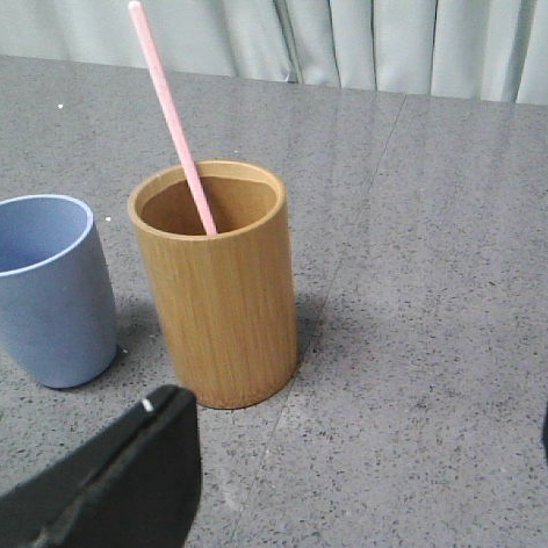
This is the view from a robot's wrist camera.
the blue cup @ (52, 310) offset from gripper (L/R) (inches) ... 6.8 left
tool tip to the bamboo holder @ (223, 287) (inches) ... 7.7
the blue cup @ (52, 310) z-depth (inches) ... 12.5
